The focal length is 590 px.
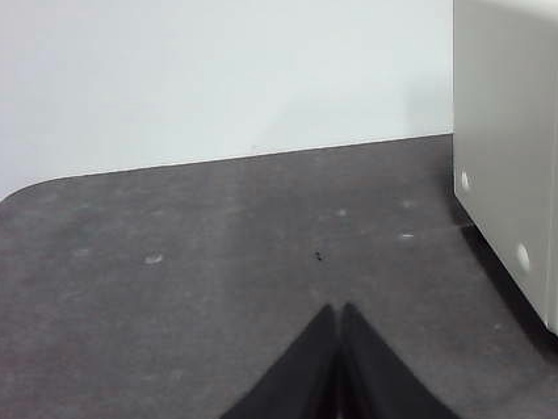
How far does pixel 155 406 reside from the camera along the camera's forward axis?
1.191ft

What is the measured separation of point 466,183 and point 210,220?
256 millimetres

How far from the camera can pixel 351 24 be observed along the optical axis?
2.281 ft

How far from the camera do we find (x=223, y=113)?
74.3 cm

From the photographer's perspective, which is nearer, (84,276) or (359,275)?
(359,275)

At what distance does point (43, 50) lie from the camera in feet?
2.337

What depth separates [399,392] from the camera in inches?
3.30

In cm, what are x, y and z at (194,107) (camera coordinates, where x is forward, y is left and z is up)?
(74.0, 10.3, 12.6)

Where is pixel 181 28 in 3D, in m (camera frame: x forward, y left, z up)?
(0.699, 0.113, 0.211)

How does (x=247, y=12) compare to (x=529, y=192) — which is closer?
(x=529, y=192)

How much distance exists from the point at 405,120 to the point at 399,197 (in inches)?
7.59

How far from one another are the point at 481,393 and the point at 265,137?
48.6 cm

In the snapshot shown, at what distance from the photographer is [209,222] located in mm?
590

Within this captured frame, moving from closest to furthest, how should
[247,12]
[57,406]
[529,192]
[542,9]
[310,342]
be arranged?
[310,342] → [542,9] → [529,192] → [57,406] → [247,12]

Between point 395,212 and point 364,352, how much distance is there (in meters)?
0.471

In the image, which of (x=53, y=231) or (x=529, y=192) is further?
(x=53, y=231)

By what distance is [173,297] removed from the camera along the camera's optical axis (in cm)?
47.2

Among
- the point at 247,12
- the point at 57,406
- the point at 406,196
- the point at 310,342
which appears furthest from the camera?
the point at 247,12

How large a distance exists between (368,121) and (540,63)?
0.459 m

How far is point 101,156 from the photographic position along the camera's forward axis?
2.519 ft

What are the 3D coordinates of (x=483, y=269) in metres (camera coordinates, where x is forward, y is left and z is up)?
(0.446, -0.156, -0.047)

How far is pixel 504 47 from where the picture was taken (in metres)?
0.337

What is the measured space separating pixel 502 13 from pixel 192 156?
49.8 centimetres
